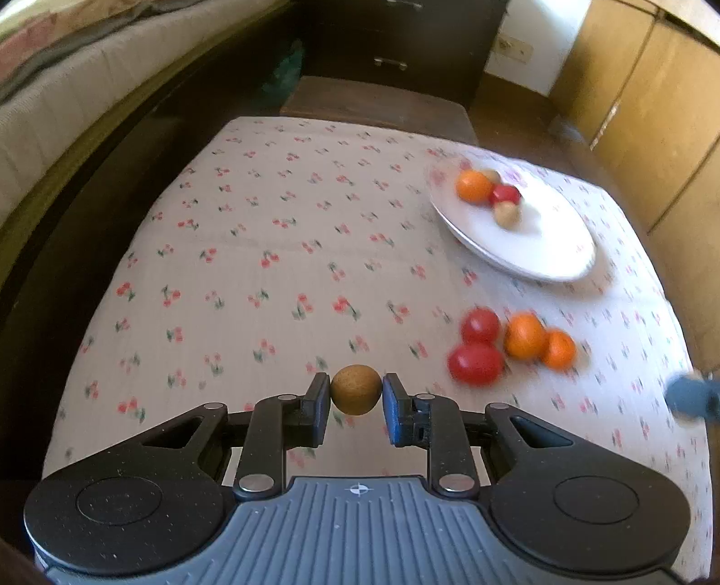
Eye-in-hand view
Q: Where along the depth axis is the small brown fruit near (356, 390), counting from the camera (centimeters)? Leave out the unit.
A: 13.8
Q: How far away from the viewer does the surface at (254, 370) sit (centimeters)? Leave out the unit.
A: 19.3
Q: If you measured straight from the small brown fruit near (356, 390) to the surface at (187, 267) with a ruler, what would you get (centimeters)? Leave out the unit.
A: 16.3
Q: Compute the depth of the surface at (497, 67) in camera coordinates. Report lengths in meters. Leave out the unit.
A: 1.090
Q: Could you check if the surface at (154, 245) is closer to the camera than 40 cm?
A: yes
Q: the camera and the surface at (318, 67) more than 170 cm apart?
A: no
